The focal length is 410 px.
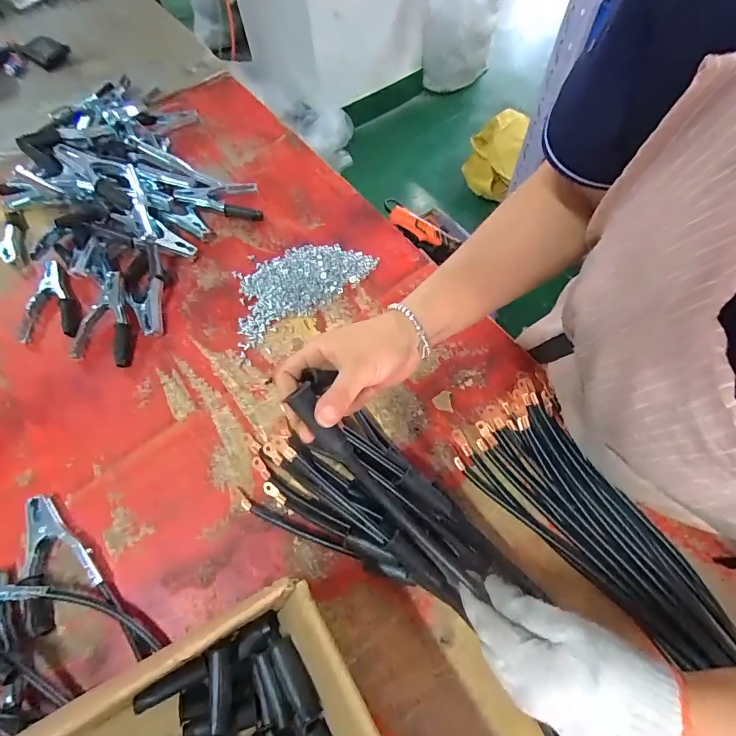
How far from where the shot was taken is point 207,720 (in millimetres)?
357

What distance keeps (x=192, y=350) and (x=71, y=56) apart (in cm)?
92.5

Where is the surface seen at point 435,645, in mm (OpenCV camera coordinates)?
(70, 290, 429)

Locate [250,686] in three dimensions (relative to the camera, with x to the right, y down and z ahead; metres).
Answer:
(-0.110, 0.298, 0.384)

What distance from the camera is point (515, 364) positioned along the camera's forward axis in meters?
0.57

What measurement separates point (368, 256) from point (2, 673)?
2.128 ft

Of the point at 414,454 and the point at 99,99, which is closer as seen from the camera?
the point at 414,454

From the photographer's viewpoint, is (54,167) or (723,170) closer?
(723,170)

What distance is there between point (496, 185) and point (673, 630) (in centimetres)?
181.6

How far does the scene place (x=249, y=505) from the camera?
485 millimetres

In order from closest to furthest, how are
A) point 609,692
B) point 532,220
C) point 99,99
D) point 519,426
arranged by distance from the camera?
point 609,692 < point 532,220 < point 519,426 < point 99,99

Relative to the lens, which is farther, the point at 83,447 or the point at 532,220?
the point at 83,447

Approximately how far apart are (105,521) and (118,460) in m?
0.07

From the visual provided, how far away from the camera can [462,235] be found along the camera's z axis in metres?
1.01

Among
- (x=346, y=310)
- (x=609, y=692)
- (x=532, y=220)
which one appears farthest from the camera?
(x=346, y=310)

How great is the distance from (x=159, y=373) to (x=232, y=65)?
1.76m

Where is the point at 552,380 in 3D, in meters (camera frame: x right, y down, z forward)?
(0.222, 0.015, 0.493)

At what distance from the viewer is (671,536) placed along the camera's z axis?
18.31 inches

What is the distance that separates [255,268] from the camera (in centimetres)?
66.4

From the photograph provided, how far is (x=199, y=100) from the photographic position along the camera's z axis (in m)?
0.89

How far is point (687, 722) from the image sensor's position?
258 millimetres

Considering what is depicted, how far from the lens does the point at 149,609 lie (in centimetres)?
45.0

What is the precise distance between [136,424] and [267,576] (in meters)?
0.27
